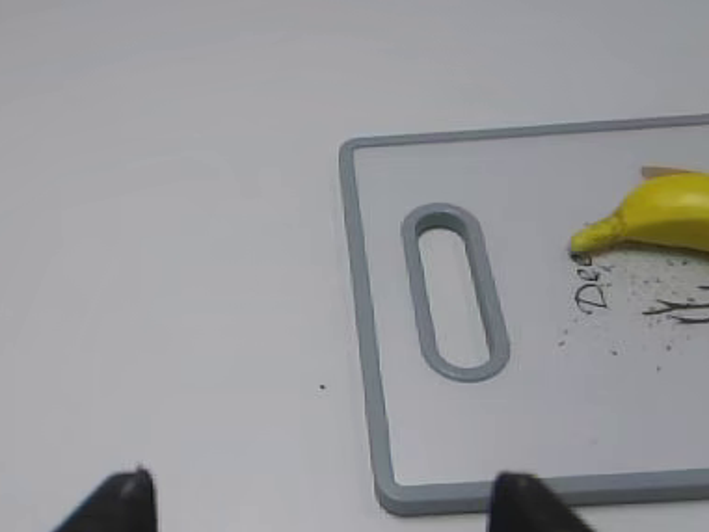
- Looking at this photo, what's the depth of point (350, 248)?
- ~47.1 centimeters
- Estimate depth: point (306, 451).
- ~39.2 centimeters
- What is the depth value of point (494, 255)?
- ~46.3 centimeters
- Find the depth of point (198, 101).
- ~56.1 centimeters
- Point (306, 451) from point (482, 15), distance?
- ~34.4 centimeters
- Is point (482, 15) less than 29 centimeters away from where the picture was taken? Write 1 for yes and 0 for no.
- 0
